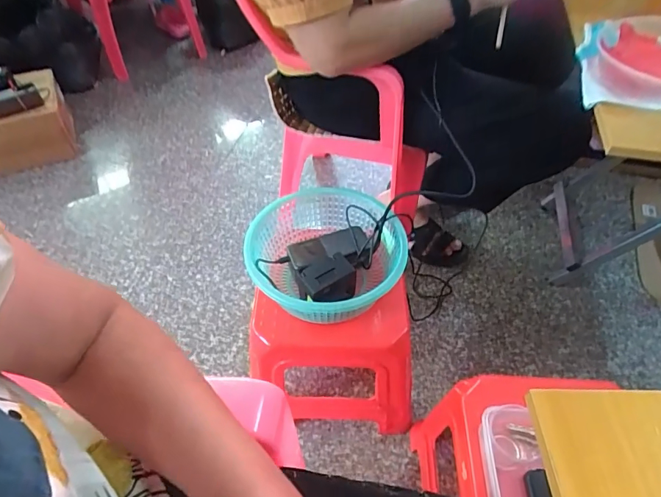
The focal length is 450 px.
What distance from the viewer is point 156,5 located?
224.8 centimetres

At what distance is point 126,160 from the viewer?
1.480 meters

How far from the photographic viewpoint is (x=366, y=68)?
74.4cm

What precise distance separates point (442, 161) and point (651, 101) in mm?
368

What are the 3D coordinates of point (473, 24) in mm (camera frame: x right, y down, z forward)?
(225, -350, 707)

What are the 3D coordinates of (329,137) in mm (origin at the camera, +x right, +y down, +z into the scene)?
(-2, -230, 930)

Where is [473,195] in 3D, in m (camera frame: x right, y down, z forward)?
(0.312, -0.115, 0.979)

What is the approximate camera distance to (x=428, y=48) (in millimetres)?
711

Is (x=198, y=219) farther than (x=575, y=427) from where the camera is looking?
Yes

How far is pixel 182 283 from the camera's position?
1.093 metres

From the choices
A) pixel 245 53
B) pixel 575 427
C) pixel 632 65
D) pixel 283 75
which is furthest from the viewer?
pixel 245 53

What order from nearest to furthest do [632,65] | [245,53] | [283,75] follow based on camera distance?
1. [632,65]
2. [283,75]
3. [245,53]

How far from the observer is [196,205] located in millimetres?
1283

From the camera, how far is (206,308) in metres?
1.052

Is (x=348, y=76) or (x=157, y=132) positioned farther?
(x=157, y=132)

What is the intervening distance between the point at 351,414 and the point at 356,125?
22.04 inches

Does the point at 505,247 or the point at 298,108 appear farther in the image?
the point at 505,247

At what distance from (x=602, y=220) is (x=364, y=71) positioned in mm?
864

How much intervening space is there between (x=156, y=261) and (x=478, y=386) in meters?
0.849

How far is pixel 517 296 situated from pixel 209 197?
34.43 inches

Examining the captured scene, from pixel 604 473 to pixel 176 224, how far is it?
1132 mm

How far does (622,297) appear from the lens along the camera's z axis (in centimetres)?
105.6

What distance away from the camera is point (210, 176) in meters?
1.381
